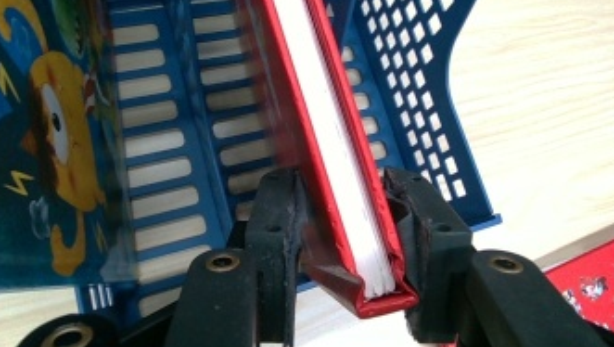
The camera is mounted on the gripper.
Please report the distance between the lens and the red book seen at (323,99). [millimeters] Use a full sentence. The red book seen at (323,99) lies at roughly 94 millimeters from the camera.
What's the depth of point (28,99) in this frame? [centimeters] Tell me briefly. The distance between the lens and point (28,99) is 15.8 centimeters.
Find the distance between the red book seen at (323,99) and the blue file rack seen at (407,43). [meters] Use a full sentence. From the red book seen at (323,99) to the blue file rack seen at (407,43) it is 0.257 meters.
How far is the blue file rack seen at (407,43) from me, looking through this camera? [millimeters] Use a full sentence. In camera coordinates, the blue file rack seen at (407,43) has a depth of 324 millimeters.
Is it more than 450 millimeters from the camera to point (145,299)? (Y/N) N
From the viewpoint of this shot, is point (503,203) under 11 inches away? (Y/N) N
